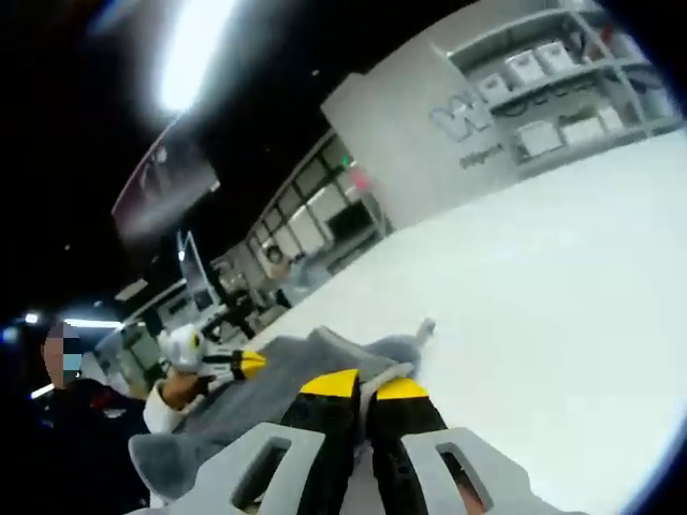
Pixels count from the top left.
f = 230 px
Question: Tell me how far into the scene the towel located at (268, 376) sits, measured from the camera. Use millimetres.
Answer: 294 mm.

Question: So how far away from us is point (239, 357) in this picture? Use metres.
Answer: It's 0.345 m away.

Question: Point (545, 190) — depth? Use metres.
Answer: Roughly 0.400 m.

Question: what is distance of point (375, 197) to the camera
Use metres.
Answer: 2.824 m from the camera.

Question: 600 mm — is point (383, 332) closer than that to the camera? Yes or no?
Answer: Yes.

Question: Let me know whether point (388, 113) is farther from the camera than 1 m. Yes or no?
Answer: Yes.

